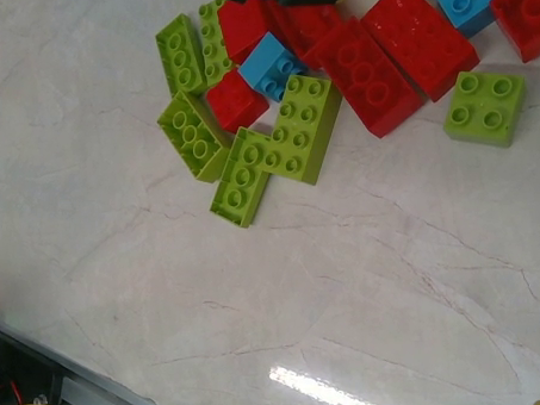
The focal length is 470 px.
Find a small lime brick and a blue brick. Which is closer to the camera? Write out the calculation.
Small lime brick: pixel (485, 106), depth: about 23.4 cm
Blue brick: pixel (271, 63), depth: about 29.0 cm
Comparison: 23.4 < 29.0
Closer: small lime brick
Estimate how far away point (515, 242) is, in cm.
24.2
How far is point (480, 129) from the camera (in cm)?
23.5
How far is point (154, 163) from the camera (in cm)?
38.5
